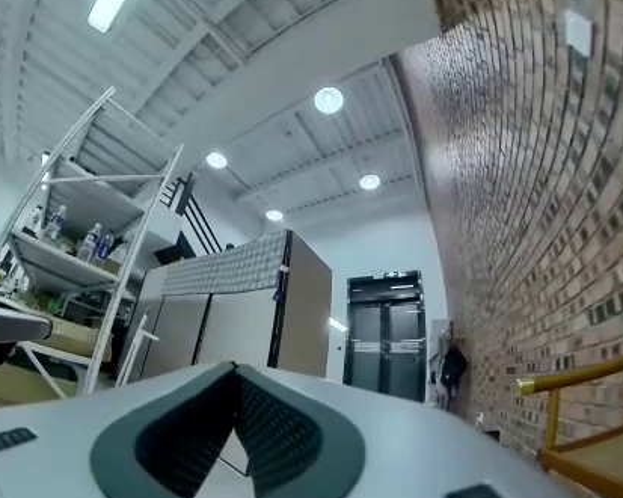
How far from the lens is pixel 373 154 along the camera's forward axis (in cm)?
600.5

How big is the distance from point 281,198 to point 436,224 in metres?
4.623

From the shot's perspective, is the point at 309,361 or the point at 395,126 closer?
the point at 309,361

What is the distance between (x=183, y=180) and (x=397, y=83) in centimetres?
482.2

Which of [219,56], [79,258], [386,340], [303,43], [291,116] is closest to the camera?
[79,258]

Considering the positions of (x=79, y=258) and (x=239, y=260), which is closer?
(x=79, y=258)

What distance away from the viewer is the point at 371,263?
21.299 feet

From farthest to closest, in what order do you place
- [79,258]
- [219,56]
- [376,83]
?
1. [376,83]
2. [219,56]
3. [79,258]

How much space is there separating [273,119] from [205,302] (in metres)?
4.723

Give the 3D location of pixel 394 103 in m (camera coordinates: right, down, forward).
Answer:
(2.030, -3.192, 4.814)

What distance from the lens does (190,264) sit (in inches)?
96.79

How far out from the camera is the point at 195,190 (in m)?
5.523

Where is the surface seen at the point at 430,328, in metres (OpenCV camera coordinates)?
(2.531, 1.585, 4.674)

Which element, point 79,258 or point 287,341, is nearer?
point 79,258

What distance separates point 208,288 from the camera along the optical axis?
6.870 feet

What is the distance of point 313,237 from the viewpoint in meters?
7.686

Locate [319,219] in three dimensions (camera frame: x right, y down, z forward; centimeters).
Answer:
(27.3, -99.7, 792.9)

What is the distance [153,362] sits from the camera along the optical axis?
1.983 meters

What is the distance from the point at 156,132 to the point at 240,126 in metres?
1.212

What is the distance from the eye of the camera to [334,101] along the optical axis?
3814 mm

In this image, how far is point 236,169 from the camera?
6421mm

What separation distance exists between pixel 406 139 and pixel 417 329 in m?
4.307

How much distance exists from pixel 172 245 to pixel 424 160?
17.141ft
